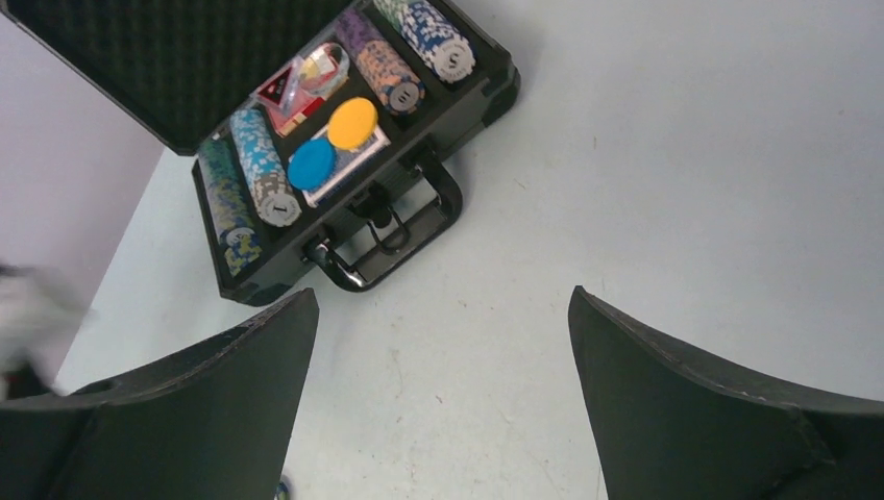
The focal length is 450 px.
Would a ruler show the small round poker chip at (311, 161) as wider than 0.8 inches? (yes/no)
Yes.
How far away from the viewer does the small round poker chip at (311, 161) sit? Round it. Say it as you would aloud.
Sixteen inches.
How far off is the case at (176, 57) from the briefcase at (320, 98)? Round it. Say it as you would aloud.
Seven inches.
